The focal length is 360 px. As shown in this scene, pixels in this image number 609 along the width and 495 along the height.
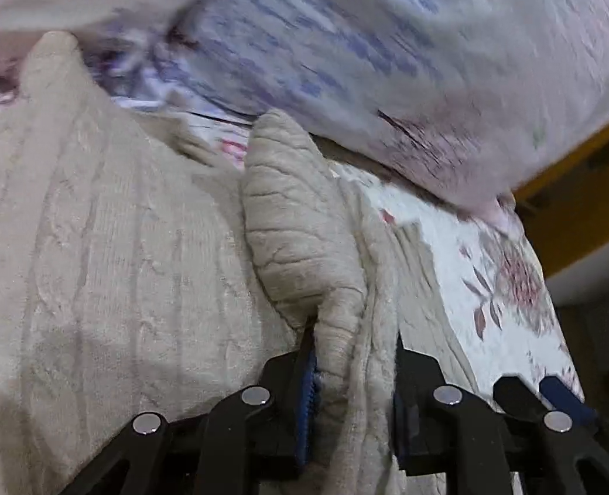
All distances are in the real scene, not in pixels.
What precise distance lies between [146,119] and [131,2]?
6.8 cm

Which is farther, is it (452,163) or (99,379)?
(452,163)

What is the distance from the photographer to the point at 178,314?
11.5 centimetres

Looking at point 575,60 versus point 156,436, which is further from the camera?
point 575,60

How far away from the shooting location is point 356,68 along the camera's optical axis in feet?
0.728

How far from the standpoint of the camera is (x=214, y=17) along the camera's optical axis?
0.624ft

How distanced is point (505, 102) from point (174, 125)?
0.256m

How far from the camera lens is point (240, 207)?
151 mm

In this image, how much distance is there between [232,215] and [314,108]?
131 millimetres

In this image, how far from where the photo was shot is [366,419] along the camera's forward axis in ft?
0.297

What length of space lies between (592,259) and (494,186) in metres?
1.457

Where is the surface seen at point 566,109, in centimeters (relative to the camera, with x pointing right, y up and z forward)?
(25.6, 13.8, 27.0)

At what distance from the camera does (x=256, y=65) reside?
209mm

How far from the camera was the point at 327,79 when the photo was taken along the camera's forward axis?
0.225m

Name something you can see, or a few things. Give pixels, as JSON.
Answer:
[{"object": "beige cable-knit sweater", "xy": [108, 264]}]

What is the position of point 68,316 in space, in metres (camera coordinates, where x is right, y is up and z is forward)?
(-0.071, -0.020, 0.090)

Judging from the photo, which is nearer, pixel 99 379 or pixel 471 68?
pixel 99 379

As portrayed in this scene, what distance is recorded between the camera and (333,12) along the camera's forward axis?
190 millimetres
